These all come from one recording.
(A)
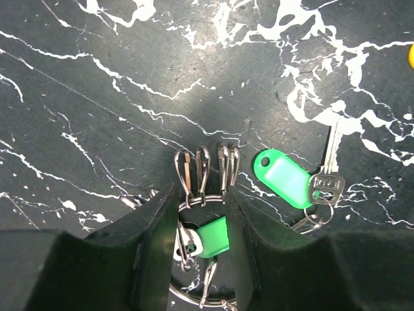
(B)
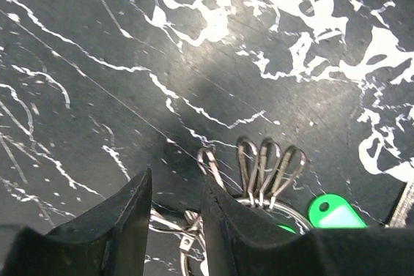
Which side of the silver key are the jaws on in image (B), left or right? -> Left
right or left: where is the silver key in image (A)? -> Right
